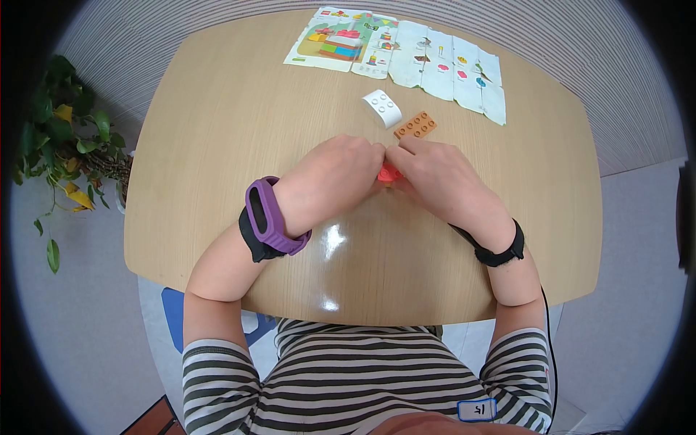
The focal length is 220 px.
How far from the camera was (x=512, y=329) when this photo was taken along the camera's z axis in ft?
0.72

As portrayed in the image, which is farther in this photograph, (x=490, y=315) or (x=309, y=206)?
(x=490, y=315)

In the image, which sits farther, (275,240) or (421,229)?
(421,229)

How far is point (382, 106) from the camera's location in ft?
0.93

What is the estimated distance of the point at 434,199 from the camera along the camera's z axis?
0.19 meters

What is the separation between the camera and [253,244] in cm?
18.0

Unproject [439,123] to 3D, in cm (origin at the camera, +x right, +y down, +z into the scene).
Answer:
(13.7, -15.0, 30.8)

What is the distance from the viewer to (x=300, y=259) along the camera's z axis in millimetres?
294

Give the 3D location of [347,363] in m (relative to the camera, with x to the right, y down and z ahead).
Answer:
(-0.005, 0.160, 0.210)

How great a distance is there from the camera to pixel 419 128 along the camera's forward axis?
0.29 meters

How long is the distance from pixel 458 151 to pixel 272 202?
0.564ft

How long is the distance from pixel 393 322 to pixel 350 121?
29.8 centimetres

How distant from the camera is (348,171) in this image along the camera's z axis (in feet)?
0.60

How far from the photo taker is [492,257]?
20.4cm

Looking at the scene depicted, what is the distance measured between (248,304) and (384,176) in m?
0.26

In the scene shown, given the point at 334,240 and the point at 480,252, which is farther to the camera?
the point at 334,240

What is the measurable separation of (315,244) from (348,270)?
0.06m

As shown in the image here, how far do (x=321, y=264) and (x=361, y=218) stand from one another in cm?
8.2

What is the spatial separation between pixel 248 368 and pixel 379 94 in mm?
385

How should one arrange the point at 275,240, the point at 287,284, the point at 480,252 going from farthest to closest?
1. the point at 287,284
2. the point at 480,252
3. the point at 275,240

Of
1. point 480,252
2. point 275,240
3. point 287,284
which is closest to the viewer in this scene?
point 275,240

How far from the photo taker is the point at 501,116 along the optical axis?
309 mm

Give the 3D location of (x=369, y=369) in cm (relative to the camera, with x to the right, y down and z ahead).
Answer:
(1.9, 16.5, 20.4)
